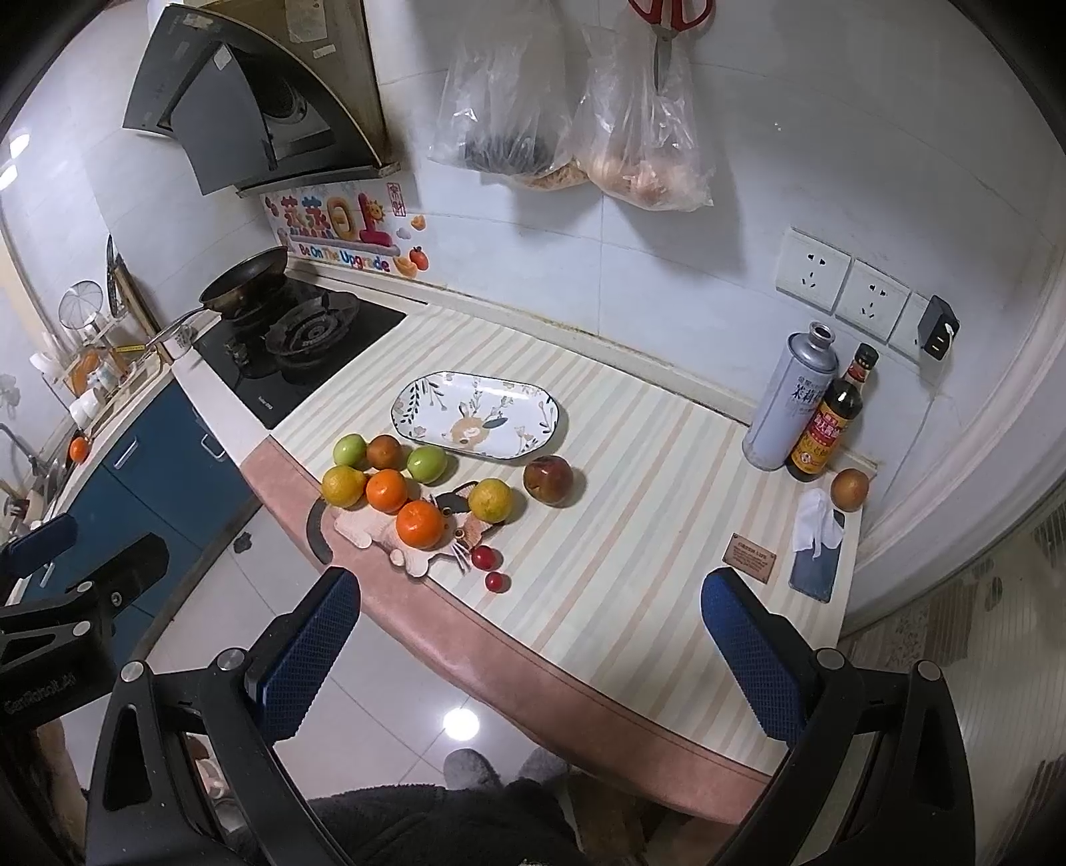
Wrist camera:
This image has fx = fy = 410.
Prompt: How far from the camera would you say the empty oval floral plate is?
1: 0.673 m
2: 0.479 m
Response: 1

Prompt: For my lab report, what is the width of the red apple?
1: 0.043 m
2: 0.064 m
Response: 2

Prompt: How far away from the viewer does the canister sit?
1: 0.471 m
2: 4.701 m
3: 2.183 m
4: 1.013 m
Response: 1

